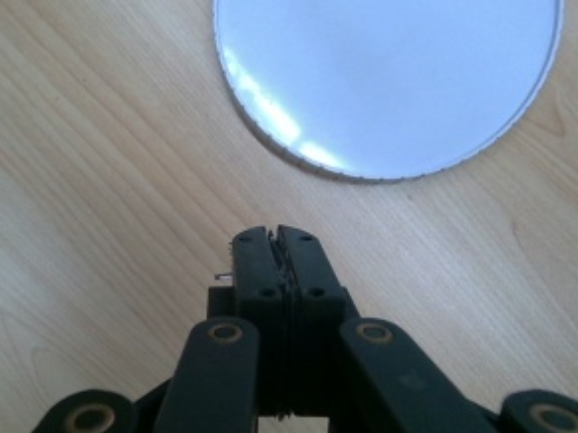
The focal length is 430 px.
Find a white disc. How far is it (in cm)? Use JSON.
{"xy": [386, 84], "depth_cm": 21.3}
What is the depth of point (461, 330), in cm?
22.4
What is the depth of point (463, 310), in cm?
22.3
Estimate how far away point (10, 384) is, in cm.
23.9
